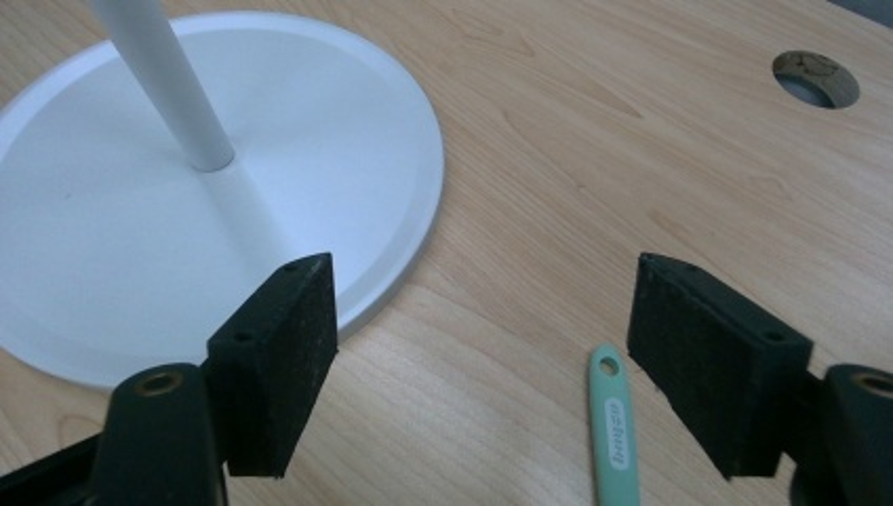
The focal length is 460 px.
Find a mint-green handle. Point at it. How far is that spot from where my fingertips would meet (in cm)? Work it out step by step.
Where the fingertips would meet: at (481, 279), depth ≈ 11.2 cm
Mint-green handle: at (609, 386), depth ≈ 17.0 cm
Ahead = object depth - fingertip depth = 17.0 - 11.2 = 5.8 cm
Right of the fingertips ≈ 5.2 cm
Down from the fingertips ≈ 4.4 cm
Distance = √(ahead² + right² + down²) = √(5.8² + 5.2² + 4.4²) = 8.9 cm
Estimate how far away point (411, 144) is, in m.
0.216
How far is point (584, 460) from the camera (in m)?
0.164
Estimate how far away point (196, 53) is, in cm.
23.9
